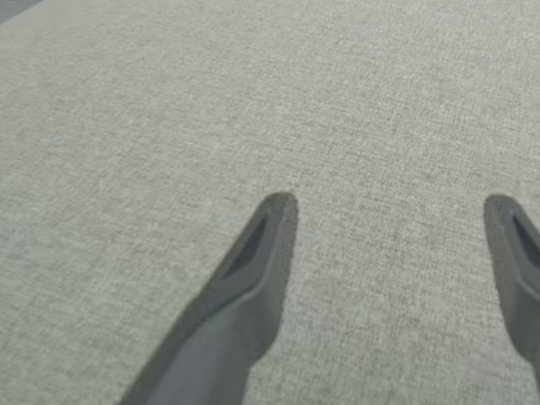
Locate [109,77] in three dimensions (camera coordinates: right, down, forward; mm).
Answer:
(-72, -59, 255)

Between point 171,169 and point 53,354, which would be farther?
point 171,169

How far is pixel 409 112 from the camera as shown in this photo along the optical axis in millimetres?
209

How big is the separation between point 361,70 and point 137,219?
0.394 feet

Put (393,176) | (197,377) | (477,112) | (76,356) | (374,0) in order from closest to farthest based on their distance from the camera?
(197,377), (76,356), (393,176), (477,112), (374,0)

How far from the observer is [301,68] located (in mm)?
242

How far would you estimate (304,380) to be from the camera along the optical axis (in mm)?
143

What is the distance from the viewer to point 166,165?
0.206 meters

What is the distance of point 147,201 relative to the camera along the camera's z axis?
0.194 m

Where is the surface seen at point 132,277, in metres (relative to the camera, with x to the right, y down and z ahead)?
(-0.041, 0.023, 0.174)

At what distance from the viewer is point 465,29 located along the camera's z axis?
25.7 cm

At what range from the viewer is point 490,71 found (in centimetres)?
22.5

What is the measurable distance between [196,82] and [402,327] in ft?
0.498

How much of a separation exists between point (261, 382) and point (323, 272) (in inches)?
1.46

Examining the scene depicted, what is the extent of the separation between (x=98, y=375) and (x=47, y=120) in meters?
0.124

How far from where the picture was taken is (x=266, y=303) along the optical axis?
8.7 centimetres

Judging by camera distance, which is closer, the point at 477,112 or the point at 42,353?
the point at 42,353

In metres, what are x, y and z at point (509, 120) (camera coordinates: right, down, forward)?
(0.102, -0.035, 0.198)

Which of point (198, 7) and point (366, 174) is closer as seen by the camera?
point (366, 174)

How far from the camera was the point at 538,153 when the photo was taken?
18.3 cm

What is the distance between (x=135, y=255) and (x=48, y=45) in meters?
0.167

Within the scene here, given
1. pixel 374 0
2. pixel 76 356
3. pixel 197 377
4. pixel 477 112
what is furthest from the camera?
pixel 374 0

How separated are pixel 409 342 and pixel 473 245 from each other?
4.1cm
